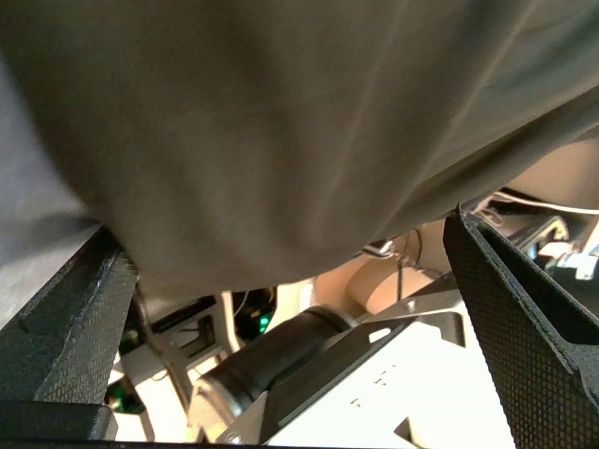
How far is pixel <586, 207> from me, looking through this camera in inches? A rough figure will do. Just the number.
45

I wonder if pixel <595, 270> is further away from the camera than pixel <247, 357>. (yes/no)
yes

In this picture, how far from the camera is pixel <402, 413> in inches? A rough figure will do. Just the number.
12

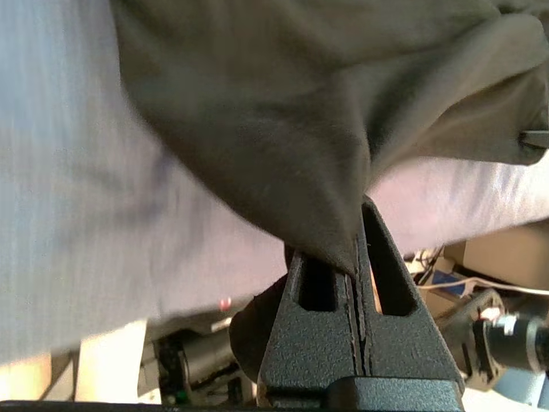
How far is pixel <100, 313> from me, looking through this camera in inches? A rough figure will do. Just the number.
9

I wonder if pixel <332, 214> is further away from the camera than pixel <191, 228>. (yes/no)
no

In this picture, how far from the camera is pixel <226, 286> in inches? A rough figure will do. Just the number.
11

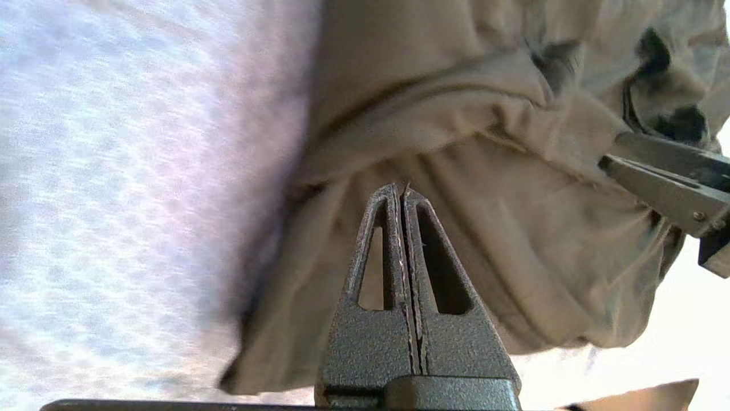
How far is pixel <670, 59> from me, looking through this camera in inches? A rough figure will do. Just the number.
11

I wonder if pixel <376, 36> is further away from the camera than pixel <29, 246>. (yes/no)
yes

In this picture, how far from the camera is pixel <352, 72> in inches? A rough figure will do. Just the number.
6

